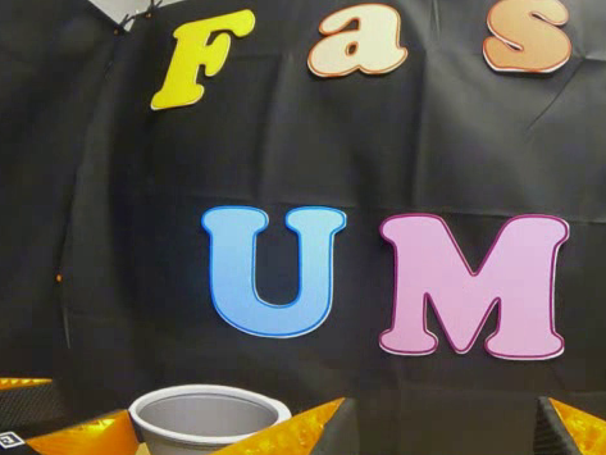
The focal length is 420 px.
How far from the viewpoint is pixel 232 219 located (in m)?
0.883

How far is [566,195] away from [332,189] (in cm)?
45.5

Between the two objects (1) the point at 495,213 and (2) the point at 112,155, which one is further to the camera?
(2) the point at 112,155

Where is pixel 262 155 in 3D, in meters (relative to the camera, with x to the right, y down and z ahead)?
(-0.094, -0.172, 0.878)

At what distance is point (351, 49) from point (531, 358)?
2.723 ft

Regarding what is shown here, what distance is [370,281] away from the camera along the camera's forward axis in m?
0.756

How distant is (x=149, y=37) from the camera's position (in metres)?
1.129

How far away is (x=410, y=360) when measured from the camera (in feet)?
2.323

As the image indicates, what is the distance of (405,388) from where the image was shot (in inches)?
27.79

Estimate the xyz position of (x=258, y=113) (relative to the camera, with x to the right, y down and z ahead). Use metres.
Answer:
(-0.114, -0.286, 0.903)

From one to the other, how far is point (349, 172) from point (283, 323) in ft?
1.200

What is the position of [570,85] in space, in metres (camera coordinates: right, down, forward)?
(0.519, -0.340, 0.654)

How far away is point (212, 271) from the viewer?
2.915 ft

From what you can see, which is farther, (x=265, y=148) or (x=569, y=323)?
(x=265, y=148)

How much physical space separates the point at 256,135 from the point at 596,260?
2.479 ft

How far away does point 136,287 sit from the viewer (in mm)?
973

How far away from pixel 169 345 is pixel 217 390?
38.5 cm

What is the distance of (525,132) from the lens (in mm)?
677

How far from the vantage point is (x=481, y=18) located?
760mm

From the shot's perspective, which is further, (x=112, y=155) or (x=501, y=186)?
(x=112, y=155)

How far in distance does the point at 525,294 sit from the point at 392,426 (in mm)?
395
